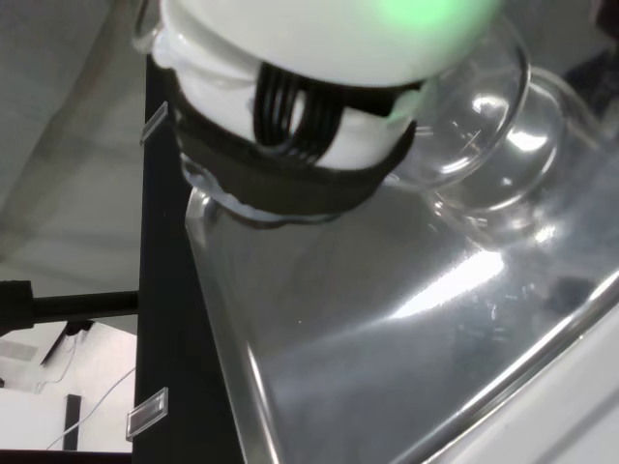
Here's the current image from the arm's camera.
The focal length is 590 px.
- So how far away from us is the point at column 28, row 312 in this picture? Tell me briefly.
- Estimated at 1.5 feet.
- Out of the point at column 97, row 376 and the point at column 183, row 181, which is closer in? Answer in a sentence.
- It looks like the point at column 183, row 181 is nearer.
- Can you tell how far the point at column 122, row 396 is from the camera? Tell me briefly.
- 6.7 feet or so.
